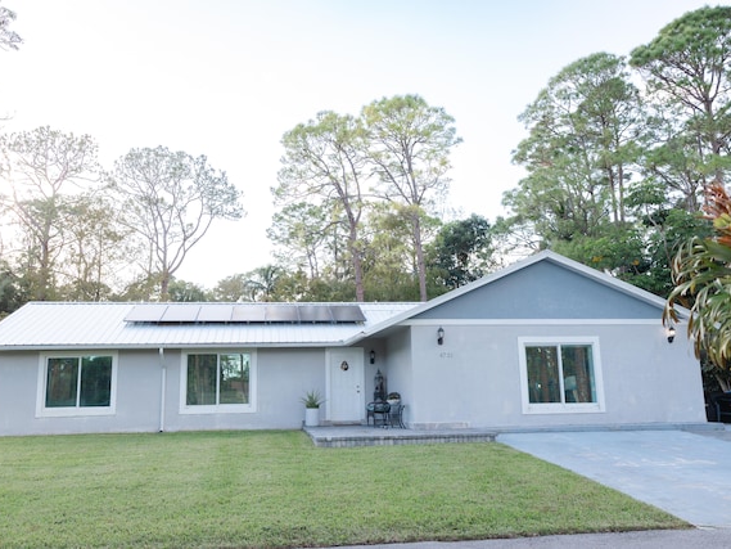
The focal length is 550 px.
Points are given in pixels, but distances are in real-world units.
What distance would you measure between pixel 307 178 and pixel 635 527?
24.0 m

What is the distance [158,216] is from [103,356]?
15.2 meters

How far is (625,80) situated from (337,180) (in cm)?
1337

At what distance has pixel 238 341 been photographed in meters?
13.2

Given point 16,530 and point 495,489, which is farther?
point 495,489

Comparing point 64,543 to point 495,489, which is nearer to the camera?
point 64,543

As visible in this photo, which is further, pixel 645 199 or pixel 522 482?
pixel 645 199

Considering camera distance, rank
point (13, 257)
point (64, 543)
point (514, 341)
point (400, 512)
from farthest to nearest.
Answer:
point (13, 257)
point (514, 341)
point (400, 512)
point (64, 543)

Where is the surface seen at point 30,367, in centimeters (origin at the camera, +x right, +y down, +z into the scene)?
(-782, 216, 1277)

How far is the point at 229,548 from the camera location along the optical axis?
4784 mm

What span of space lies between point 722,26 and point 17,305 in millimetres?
31365

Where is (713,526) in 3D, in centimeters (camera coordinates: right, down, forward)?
(345, 250, 558)

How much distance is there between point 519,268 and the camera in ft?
40.8

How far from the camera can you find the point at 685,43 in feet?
69.3

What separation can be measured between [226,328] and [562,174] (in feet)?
49.0

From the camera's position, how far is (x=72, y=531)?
5113 mm

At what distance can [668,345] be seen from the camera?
12.8 metres

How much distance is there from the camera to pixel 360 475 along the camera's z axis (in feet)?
24.6

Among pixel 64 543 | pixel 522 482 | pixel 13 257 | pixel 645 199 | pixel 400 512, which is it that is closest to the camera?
pixel 64 543

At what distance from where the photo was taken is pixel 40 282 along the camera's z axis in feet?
81.5

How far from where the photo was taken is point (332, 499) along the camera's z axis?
621 centimetres

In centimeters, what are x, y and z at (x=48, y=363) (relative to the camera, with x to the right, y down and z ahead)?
(-746, 208, 1287)

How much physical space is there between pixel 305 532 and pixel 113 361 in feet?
31.5
